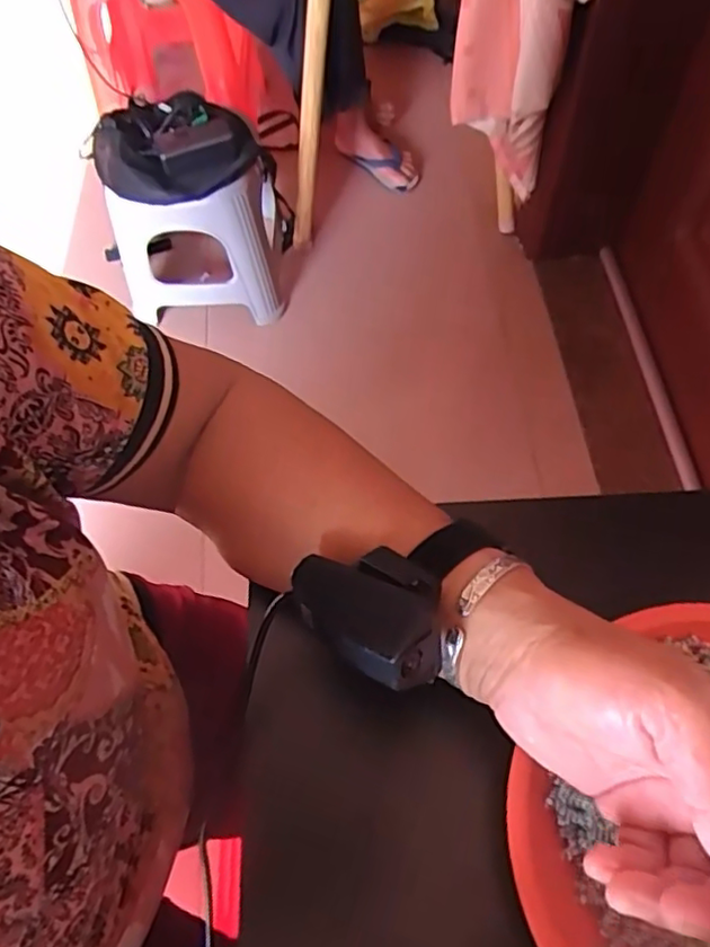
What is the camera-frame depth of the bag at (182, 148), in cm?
115.4
